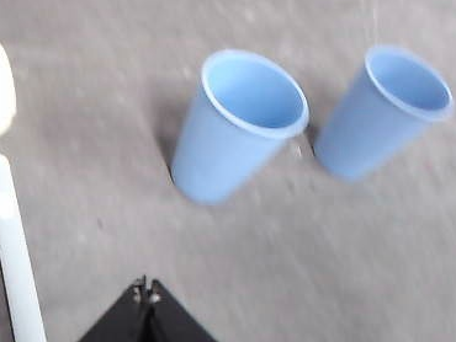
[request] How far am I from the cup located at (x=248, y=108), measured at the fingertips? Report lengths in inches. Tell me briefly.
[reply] About 13.5 inches straight-line.
